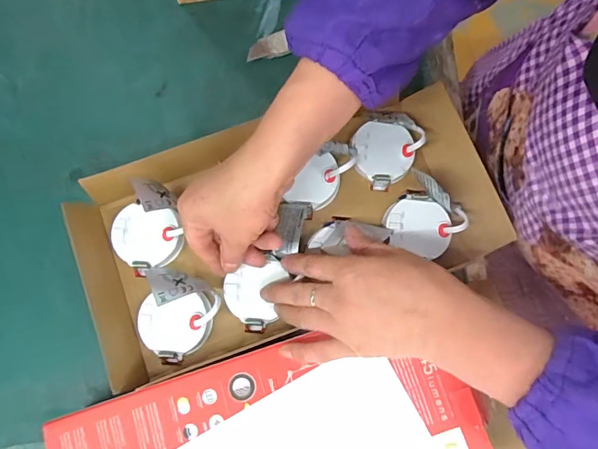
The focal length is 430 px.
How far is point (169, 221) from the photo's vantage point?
393 millimetres

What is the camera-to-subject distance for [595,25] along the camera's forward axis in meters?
0.284

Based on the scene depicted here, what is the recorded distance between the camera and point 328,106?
27.5 centimetres

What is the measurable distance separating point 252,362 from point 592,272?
257 mm

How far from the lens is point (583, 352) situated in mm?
240

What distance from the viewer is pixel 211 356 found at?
15.06 inches

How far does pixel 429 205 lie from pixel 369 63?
0.175 metres

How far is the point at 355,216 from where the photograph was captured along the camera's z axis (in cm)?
40.9

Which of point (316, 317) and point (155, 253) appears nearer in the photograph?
point (316, 317)

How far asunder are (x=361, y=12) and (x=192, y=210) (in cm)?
17.6

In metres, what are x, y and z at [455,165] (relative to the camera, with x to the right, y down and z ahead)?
(0.151, -0.057, 0.418)

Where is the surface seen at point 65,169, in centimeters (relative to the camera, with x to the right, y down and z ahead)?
(-23.3, -5.5, 43.2)

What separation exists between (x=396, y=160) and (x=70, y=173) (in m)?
0.318

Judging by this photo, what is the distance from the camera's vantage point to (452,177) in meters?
0.417

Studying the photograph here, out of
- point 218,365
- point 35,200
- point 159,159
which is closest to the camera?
point 218,365

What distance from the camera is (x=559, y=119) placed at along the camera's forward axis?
0.286 m

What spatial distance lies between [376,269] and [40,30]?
17.59 inches

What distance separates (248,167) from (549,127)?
0.208 m

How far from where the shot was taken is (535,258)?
0.371 meters

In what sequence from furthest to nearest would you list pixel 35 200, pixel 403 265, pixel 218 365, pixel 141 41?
pixel 141 41
pixel 35 200
pixel 218 365
pixel 403 265

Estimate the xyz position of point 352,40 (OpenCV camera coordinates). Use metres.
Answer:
(0.032, -0.109, 0.256)

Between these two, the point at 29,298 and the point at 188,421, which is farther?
the point at 29,298

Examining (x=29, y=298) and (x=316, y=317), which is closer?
(x=316, y=317)
